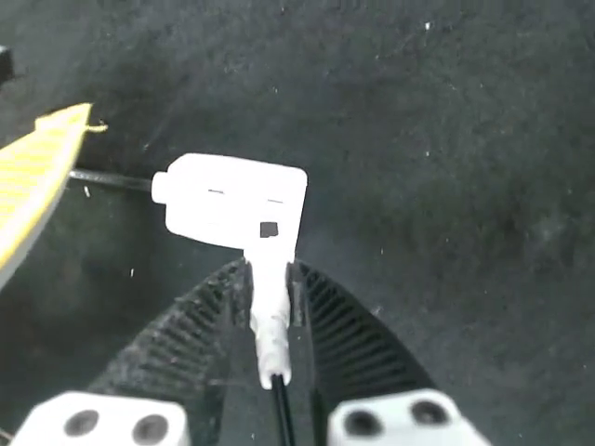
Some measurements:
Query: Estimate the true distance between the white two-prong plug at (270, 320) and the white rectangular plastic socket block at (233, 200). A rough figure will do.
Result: 5 centimeters
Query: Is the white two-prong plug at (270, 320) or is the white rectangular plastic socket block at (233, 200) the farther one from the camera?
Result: the white rectangular plastic socket block
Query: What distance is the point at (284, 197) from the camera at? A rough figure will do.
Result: 14 centimeters
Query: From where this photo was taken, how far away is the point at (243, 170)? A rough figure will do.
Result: 14 centimeters
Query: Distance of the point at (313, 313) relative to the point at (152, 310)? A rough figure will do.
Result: 11 centimeters
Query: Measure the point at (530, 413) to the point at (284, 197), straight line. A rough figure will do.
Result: 17 centimeters
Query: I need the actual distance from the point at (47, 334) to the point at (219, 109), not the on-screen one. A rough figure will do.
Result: 13 centimeters
